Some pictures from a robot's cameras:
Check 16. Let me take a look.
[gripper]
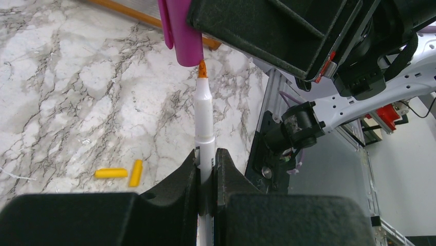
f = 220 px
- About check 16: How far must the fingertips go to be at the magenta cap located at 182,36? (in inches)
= 3.4
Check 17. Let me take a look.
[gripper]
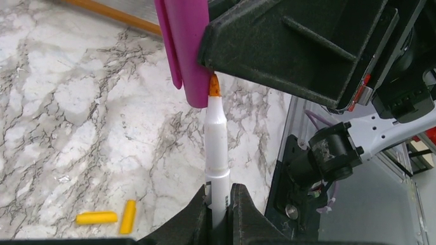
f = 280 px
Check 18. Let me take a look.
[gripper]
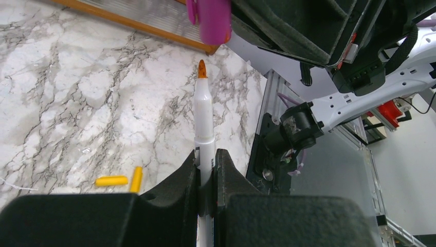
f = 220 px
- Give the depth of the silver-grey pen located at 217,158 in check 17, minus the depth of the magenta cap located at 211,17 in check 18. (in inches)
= 1.2
